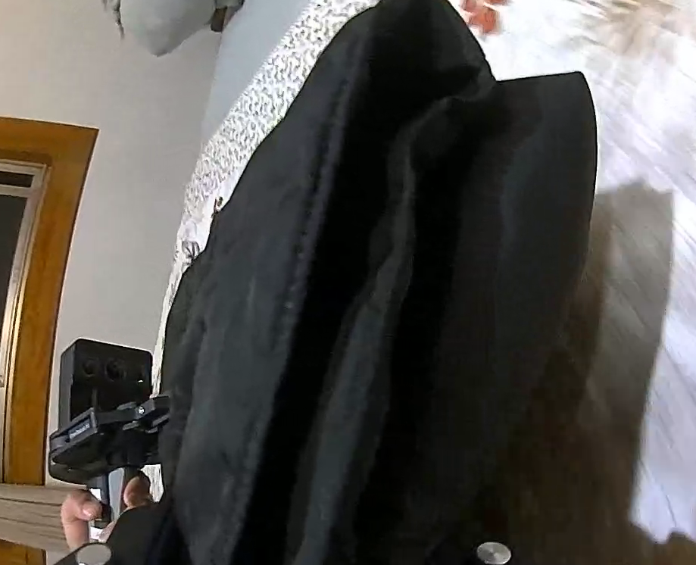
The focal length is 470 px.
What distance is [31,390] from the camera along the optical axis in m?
1.29

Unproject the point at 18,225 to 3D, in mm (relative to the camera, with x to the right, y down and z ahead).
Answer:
(-1183, -253, 1386)

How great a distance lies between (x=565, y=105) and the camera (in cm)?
10.3

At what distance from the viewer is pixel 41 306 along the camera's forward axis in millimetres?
1351

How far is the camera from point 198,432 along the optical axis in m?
0.08

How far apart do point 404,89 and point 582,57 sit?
140 millimetres

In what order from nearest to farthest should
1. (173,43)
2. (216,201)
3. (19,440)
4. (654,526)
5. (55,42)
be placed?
1. (654,526)
2. (216,201)
3. (173,43)
4. (19,440)
5. (55,42)

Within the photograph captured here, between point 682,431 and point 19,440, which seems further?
point 19,440

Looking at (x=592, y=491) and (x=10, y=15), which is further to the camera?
(x=10, y=15)

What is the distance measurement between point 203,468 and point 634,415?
0.13 metres

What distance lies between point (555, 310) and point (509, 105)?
4.9cm

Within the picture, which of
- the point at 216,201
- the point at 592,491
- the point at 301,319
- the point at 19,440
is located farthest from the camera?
the point at 19,440

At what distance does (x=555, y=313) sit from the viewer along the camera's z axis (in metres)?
0.09

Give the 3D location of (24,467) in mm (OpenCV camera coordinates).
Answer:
(-1109, 613, 1225)

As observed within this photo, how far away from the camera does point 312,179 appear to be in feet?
0.25

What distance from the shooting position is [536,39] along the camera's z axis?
200mm

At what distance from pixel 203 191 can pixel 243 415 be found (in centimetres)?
88.7

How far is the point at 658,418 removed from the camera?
4.42 inches

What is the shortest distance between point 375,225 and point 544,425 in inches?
4.57

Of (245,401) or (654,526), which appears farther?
(654,526)

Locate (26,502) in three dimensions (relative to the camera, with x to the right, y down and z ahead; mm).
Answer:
(-1000, 668, 1081)

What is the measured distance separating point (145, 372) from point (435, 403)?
0.36 metres

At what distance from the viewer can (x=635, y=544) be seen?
106mm
